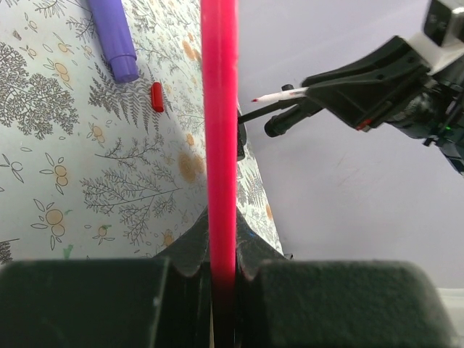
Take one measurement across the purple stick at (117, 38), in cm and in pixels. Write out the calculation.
Physical size: about 3.1 cm
Opposite edges: (101, 43), (129, 35)
Apparent size = sqrt((129 - 101)^2 + (43 - 35)^2) = 29 px
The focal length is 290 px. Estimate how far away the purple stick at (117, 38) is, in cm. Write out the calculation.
Depth = focal length * physical size / apparent size = 290 * 3.1 / 29 = 31.0 cm
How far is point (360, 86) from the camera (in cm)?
31.8
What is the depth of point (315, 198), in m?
0.739
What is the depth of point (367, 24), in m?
0.687
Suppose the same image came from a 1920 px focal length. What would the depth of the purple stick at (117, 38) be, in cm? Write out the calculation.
Depth = focal length * physical size / apparent size = 1920 * 3.1 / 29 = 205.2 cm
